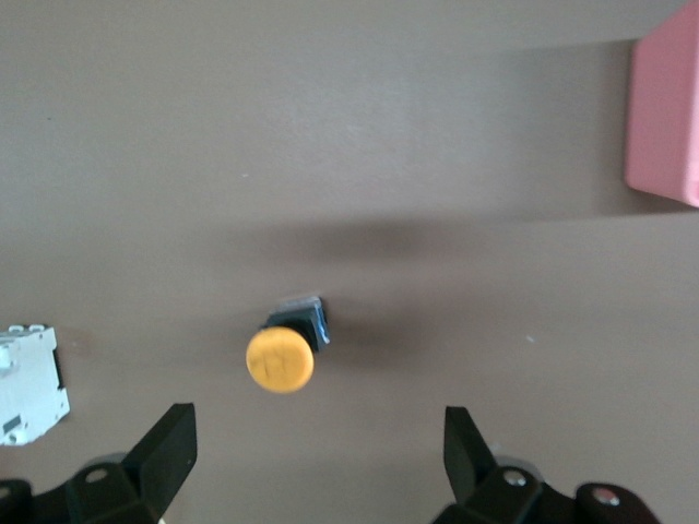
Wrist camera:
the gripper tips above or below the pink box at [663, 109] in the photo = Below.
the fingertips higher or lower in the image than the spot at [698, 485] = Higher.
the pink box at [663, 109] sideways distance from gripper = Right: 0.19 m.
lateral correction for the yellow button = Left: 0.03 m.
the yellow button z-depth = 0.24 m.
